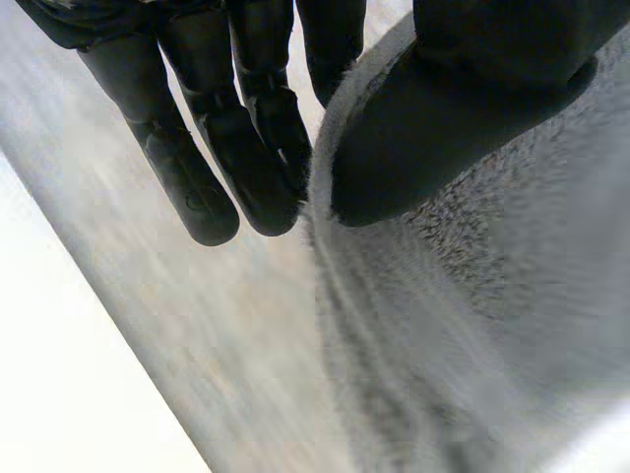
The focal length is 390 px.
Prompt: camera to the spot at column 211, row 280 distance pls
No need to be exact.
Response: 58 centimeters, roughly.

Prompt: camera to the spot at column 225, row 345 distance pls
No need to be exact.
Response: 56 centimeters, roughly.

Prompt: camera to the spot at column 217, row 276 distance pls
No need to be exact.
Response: 58 centimeters, roughly.

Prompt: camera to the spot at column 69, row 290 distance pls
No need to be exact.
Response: 58 centimeters, roughly.

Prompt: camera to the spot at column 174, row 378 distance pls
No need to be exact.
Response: 56 centimeters, roughly.

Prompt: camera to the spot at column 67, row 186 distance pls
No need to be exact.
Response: 62 centimeters, roughly.

